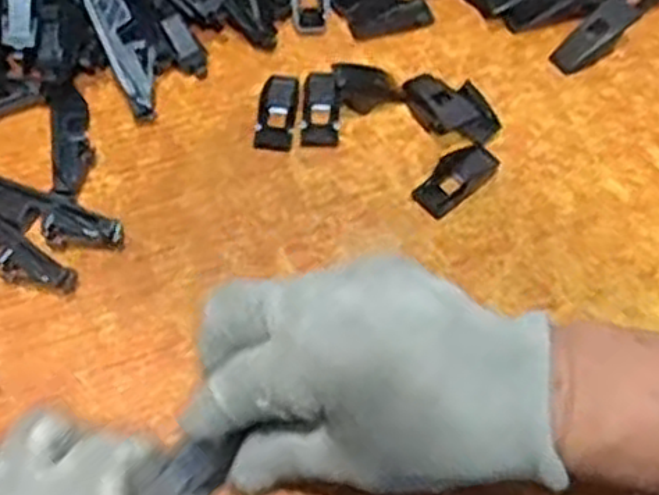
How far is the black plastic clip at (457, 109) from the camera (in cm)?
43.2
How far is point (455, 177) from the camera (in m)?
0.416
